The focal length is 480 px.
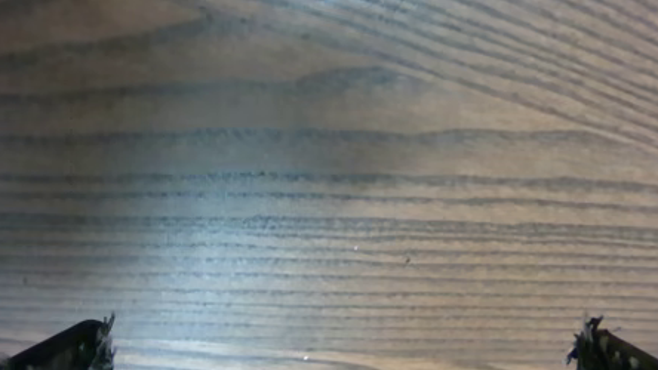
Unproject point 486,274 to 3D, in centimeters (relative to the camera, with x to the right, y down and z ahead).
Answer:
(6.5, 3.7, 19.4)

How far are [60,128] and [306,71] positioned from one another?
0.225 feet

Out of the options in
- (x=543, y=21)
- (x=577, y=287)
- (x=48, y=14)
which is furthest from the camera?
(x=577, y=287)

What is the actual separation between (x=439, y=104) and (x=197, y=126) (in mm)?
74

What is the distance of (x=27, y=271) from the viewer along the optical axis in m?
0.155

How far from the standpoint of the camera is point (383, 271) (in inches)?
7.20

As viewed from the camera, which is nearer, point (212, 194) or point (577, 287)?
point (212, 194)

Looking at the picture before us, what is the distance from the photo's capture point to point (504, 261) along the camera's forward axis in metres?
0.192

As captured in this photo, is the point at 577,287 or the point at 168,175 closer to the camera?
the point at 168,175

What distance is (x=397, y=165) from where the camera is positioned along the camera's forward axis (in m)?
0.159

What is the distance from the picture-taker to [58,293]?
0.528 ft

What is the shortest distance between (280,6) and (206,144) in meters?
0.045

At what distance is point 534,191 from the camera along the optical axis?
0.577 feet

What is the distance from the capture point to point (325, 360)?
0.667ft

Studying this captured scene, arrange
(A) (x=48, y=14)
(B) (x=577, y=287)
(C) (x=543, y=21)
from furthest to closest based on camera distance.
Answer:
(B) (x=577, y=287), (C) (x=543, y=21), (A) (x=48, y=14)

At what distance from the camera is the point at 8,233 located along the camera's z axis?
14.7 cm

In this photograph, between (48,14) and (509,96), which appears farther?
(509,96)

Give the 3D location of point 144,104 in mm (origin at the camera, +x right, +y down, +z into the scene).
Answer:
(-50, -22, 134)

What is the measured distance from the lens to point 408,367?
21.7 centimetres

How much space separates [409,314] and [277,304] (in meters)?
0.056

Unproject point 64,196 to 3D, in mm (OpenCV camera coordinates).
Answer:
(-77, 3, 144)

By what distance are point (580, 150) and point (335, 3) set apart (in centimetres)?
10.5

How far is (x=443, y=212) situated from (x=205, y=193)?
83 millimetres
